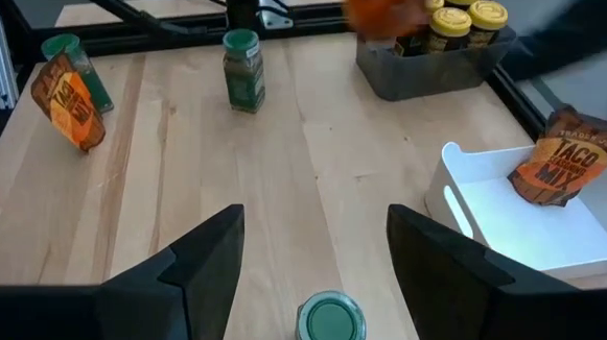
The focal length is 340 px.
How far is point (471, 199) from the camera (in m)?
0.392
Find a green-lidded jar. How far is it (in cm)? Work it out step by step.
Location: (331, 320)
Edge pixels: (298, 318), (364, 318)
Span in the image = 364 - 298 = 66 px
Actual span ≈ 4.4 cm
Depth = focal length * actual span / span in the image = 340 * 4.4 / 66 = 22.7 cm
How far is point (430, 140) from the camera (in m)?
0.454
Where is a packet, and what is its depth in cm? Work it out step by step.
Location: (573, 155)
Edge pixels: (537, 202), (596, 118)
Span in the image = sqrt((596 - 537)^2 + (202 - 118)^2) = 103 px
Actual span ≈ 11.0 cm
Depth = focal length * actual span / span in the image = 340 * 11.0 / 103 = 36.3 cm
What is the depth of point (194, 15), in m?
0.608
